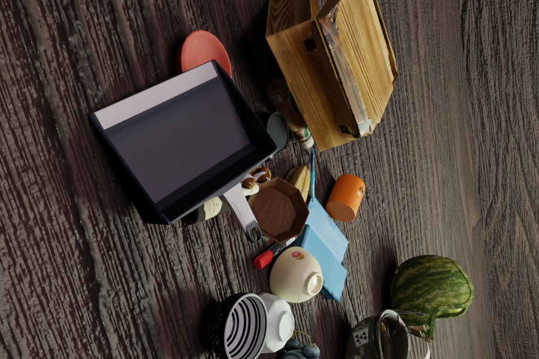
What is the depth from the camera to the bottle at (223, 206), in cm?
84.0
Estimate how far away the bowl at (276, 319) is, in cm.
94.3
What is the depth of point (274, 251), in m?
0.985
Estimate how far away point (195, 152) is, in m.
0.695
